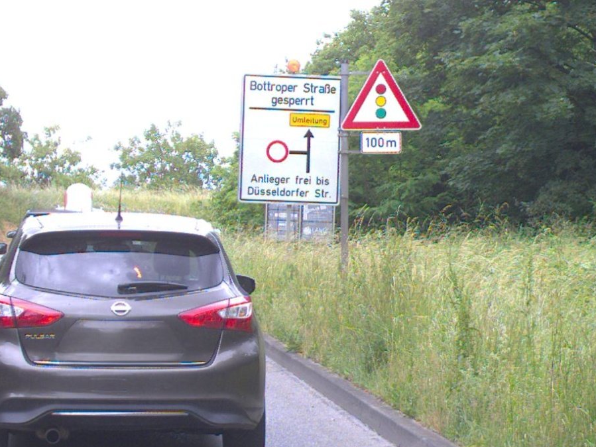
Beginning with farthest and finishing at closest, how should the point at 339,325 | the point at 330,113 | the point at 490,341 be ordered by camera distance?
the point at 330,113 > the point at 339,325 > the point at 490,341

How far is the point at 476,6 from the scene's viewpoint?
147 feet

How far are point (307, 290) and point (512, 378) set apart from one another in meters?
12.3

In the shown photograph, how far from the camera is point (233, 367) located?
1306 centimetres

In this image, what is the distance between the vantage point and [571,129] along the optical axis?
4293 cm

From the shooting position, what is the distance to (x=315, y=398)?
747 inches

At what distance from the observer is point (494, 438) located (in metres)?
13.1

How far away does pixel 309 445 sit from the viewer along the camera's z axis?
15140 millimetres

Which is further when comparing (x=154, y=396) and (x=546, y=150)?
(x=546, y=150)

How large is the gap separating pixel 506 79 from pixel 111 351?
107 feet

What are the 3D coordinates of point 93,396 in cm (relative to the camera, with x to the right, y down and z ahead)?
(-116, 97, 1285)

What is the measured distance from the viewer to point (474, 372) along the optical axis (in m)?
14.5

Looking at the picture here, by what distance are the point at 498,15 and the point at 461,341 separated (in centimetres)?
3299

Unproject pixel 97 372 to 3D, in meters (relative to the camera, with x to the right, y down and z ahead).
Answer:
(-1.15, 0.84, 12.95)

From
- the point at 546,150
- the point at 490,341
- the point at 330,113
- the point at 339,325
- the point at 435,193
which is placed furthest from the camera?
the point at 435,193

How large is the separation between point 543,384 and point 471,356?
2.07m

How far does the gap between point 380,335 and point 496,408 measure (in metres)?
4.98

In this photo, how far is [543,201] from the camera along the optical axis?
142 feet

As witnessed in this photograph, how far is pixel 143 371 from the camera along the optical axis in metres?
12.9

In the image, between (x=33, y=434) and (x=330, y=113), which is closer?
(x=33, y=434)

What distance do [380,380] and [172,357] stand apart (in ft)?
17.2

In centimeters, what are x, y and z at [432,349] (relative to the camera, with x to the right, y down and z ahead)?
(95, 88, 1600)

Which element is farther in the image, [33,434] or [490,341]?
[490,341]
